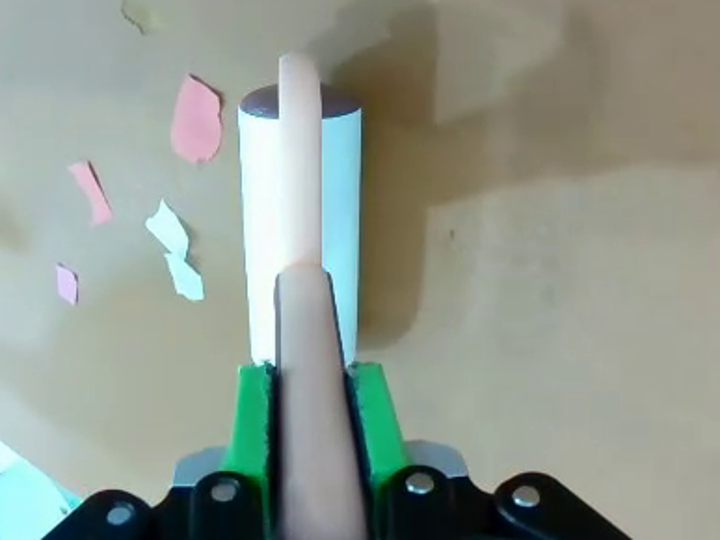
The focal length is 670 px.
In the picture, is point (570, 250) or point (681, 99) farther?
point (570, 250)

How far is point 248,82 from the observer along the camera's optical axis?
0.871 ft

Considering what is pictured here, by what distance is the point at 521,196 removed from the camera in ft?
0.736

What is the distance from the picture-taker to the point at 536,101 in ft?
0.686

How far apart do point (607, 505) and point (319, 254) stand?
0.520ft

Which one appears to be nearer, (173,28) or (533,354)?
(533,354)

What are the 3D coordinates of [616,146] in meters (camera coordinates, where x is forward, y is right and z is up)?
(0.201, 0.081, 0.039)

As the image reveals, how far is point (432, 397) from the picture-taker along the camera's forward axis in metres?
0.276

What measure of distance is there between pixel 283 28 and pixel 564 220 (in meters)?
0.127

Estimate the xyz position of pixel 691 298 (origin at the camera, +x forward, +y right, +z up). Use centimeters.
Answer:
(20.5, 11.0, -1.0)

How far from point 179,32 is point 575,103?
17.1 centimetres

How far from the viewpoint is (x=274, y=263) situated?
0.689ft

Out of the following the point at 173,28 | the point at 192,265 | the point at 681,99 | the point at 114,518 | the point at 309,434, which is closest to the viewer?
the point at 114,518

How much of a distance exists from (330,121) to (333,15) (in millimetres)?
55

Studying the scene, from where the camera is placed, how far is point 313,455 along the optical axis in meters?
0.137

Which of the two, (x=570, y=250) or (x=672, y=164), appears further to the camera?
(x=570, y=250)

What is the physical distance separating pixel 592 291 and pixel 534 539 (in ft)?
0.424

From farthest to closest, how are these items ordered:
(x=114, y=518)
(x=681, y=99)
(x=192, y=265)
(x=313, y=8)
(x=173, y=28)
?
(x=192, y=265)
(x=173, y=28)
(x=313, y=8)
(x=681, y=99)
(x=114, y=518)

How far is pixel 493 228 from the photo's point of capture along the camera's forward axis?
9.24 inches

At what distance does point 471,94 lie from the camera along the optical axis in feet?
0.721

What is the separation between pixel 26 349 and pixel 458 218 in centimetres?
36.6

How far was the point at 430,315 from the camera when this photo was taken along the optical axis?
0.263 metres

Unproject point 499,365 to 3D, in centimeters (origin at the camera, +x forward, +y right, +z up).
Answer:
(25.4, 5.4, -3.7)
